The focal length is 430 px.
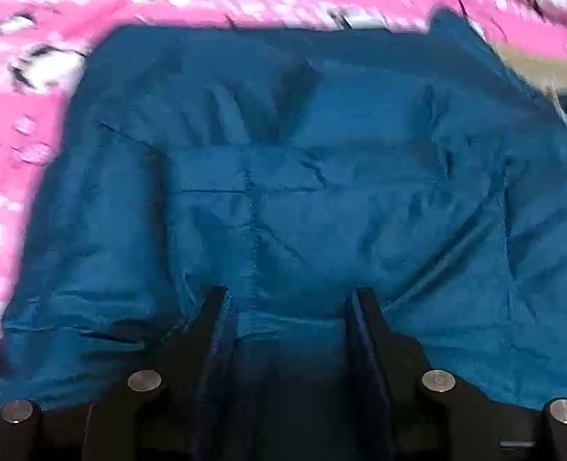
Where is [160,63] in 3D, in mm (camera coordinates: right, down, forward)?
(-50, -66, 158)

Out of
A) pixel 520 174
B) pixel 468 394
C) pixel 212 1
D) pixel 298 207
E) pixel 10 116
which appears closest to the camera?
pixel 468 394

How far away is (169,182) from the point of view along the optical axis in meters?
0.128

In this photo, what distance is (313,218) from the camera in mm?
130

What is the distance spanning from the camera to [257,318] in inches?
4.68

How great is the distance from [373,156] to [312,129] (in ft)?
0.075

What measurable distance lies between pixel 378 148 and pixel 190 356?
9.6 centimetres

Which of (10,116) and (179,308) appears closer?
(179,308)

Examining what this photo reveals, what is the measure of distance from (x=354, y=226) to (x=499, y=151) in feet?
0.253

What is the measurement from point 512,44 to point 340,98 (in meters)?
0.256

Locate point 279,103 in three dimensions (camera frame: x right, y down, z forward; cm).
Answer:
(-0.2, -4.7, 15.4)

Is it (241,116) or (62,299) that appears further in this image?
(241,116)

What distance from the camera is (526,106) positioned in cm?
19.1

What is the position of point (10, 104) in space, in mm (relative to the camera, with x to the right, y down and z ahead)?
(-155, -67, 199)

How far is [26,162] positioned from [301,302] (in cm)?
14.5

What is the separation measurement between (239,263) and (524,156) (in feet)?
0.408

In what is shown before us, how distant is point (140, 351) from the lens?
102 mm

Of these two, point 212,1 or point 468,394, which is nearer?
point 468,394

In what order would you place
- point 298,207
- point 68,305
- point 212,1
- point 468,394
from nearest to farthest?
1. point 468,394
2. point 68,305
3. point 298,207
4. point 212,1

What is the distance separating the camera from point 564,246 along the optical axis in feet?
0.434

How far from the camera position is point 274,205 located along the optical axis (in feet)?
0.426

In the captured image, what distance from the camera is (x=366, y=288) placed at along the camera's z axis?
0.115m

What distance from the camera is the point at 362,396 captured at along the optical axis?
0.305ft
